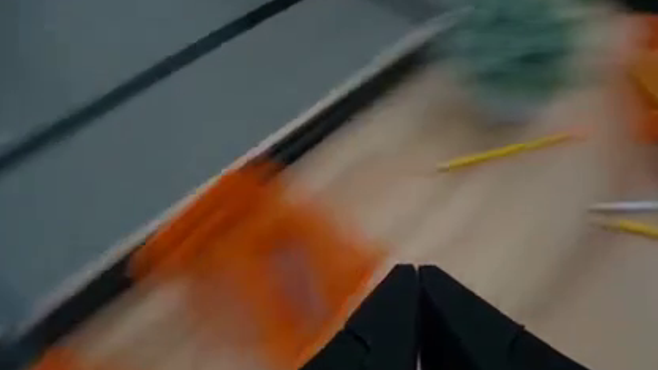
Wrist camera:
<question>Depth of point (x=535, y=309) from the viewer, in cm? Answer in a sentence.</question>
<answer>From the lens, point (x=535, y=309) is about 42.5 cm away.</answer>
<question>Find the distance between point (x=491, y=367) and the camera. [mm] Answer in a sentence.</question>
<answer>Looking through the camera, point (x=491, y=367) is about 61 mm away.</answer>
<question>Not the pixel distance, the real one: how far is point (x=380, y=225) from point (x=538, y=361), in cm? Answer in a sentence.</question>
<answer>Point (x=538, y=361) lies at a distance from point (x=380, y=225) of about 40.9 cm.</answer>
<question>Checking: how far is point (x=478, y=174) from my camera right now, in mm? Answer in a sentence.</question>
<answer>From the viewpoint of this photo, point (x=478, y=174) is 505 mm away.</answer>
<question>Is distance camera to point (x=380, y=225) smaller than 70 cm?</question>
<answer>yes</answer>
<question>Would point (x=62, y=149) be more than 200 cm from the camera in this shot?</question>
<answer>no</answer>
